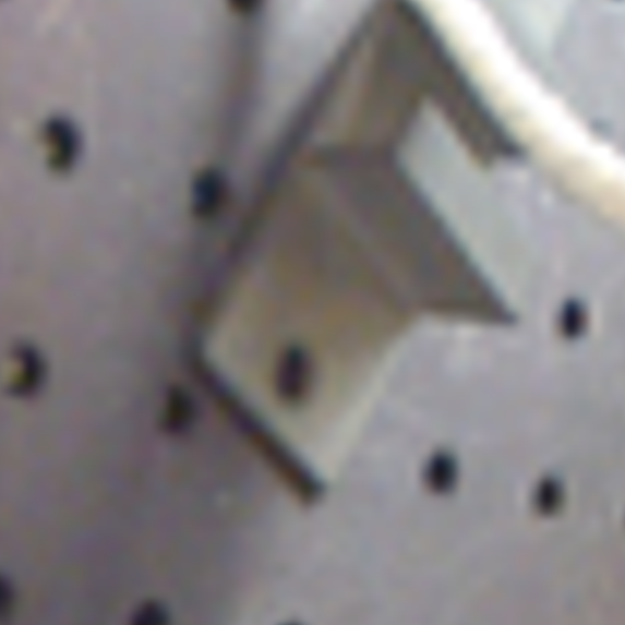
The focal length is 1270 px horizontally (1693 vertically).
Measure the grey bracket fixture at (342, 282) to the point at (510, 150), straight line. Give it in millimetres.
Answer: 32 mm
From this vantage point, how far off is the grey bracket fixture at (342, 282)? Give it in millimetres.
Answer: 196 mm
Determine the distance from the point at (342, 6) to the point at (222, 486). Give it in millimetres.
Answer: 59 mm
What's the camera's distance to the point at (294, 138)? Give it in millimetres.
Answer: 194 mm
please estimate depth for the point at (342, 6)
Give it in millimetres.
Answer: 197 mm
Can you tell how far the point at (486, 234) is from the camera? Give it in millimetres.
Answer: 178 mm
